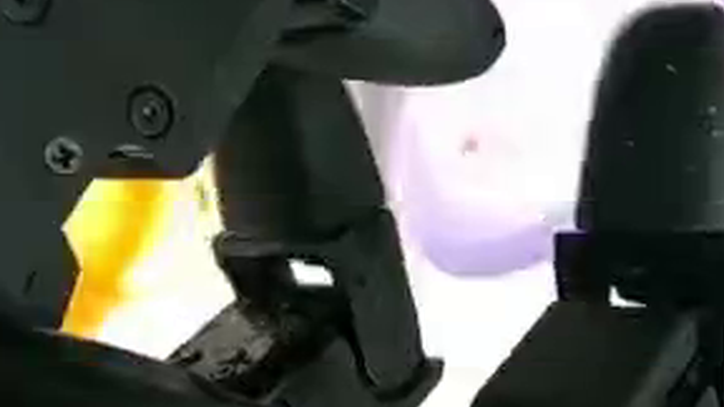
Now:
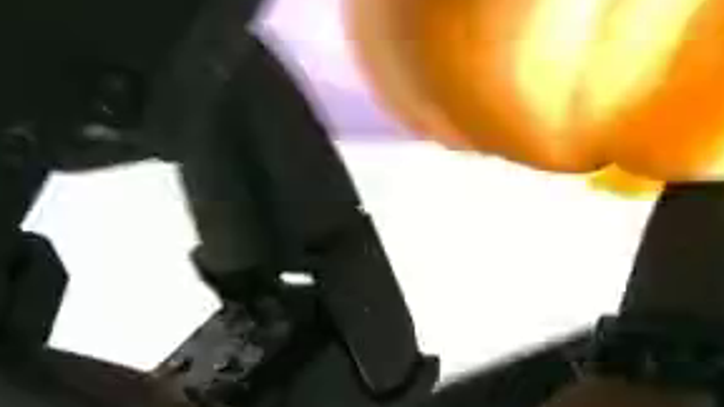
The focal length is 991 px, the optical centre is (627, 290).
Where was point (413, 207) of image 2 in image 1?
[523, 299]
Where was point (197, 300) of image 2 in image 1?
out of view
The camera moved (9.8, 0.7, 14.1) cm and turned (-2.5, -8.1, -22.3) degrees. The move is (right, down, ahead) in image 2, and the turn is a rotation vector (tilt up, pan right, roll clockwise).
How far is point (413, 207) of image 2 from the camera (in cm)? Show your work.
Same point in image 1: (523, 299)
Lens distortion: small
Without the rotation = (523, 299) rotated by (2.5, 8.1, 22.3) degrees = (673, 244)
Shift in x = 673 - 413 = 260 px
Pixels from centre = 673 - 627 = 46 px
Depth = (focal length * move right - pixels from centre * move ahead) / shift = (991 * 9.8 - 46 * 14.1) / 260 = (9711.8 - 648.6) / 260 = 9063.2 / 260 = 34.9 cm
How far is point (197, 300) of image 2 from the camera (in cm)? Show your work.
Same point in image 1: out of view, so can't triangulate
Depth by eye ≈ 33.4 cm
